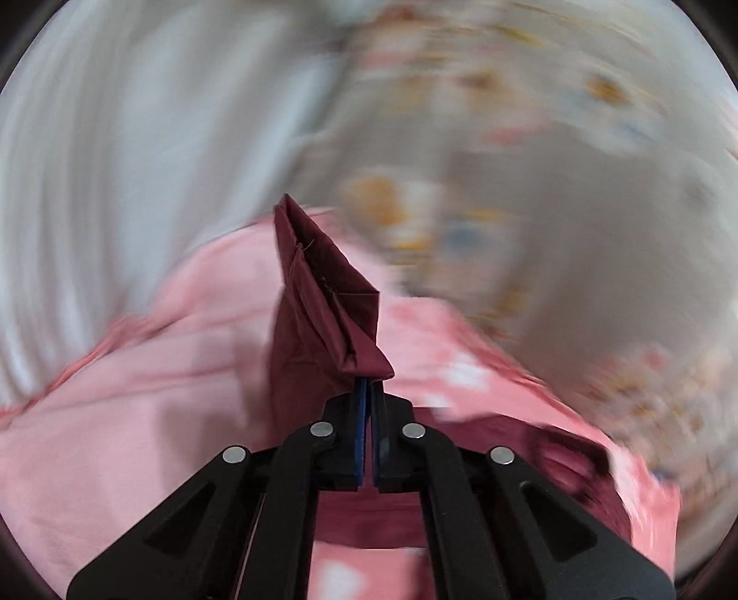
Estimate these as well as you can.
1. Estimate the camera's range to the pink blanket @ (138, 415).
Approximately 18.8 cm
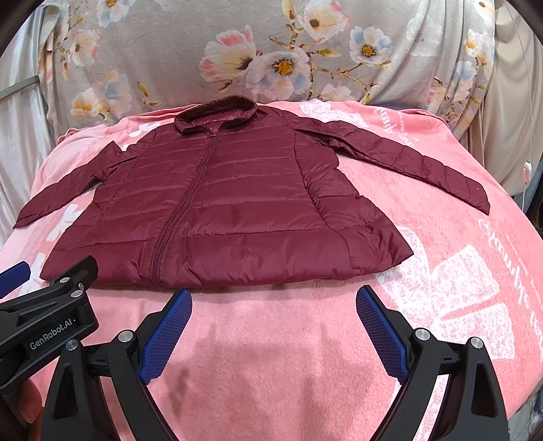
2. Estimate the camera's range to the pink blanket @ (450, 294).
Approximately 17.9 cm
